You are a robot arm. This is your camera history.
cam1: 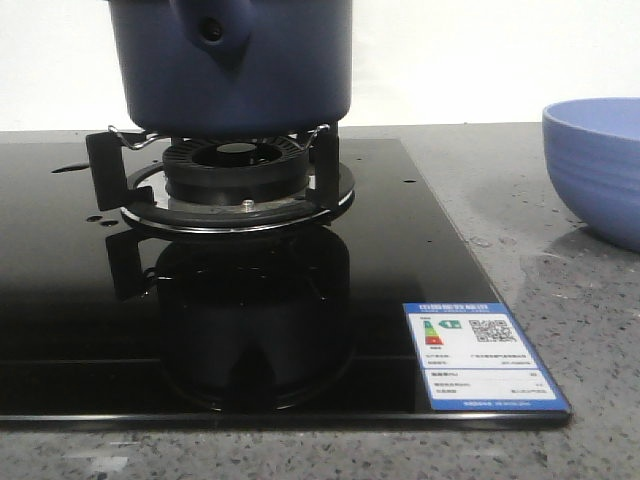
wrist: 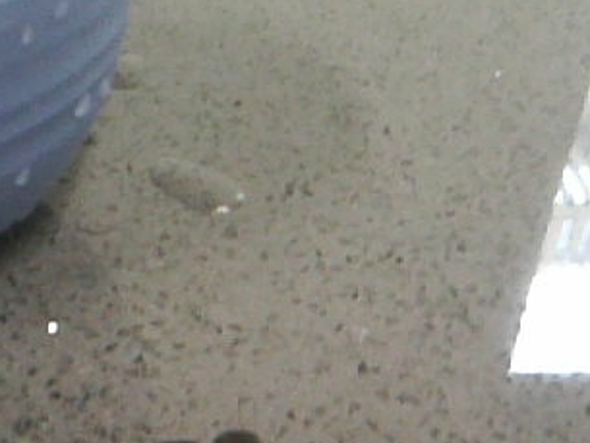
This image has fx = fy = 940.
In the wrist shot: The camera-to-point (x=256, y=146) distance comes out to ten inches.
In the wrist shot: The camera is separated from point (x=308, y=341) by seven inches.
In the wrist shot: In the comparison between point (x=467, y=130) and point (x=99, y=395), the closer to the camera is point (x=99, y=395).
